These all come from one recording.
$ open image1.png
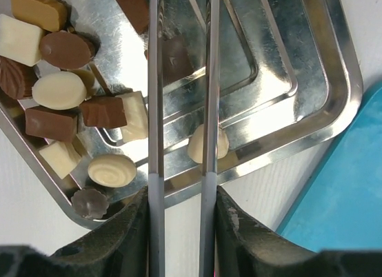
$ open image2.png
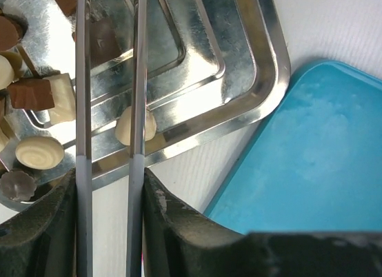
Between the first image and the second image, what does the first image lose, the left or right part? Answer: right
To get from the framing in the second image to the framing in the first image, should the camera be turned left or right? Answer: left
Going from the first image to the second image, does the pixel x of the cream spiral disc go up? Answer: no
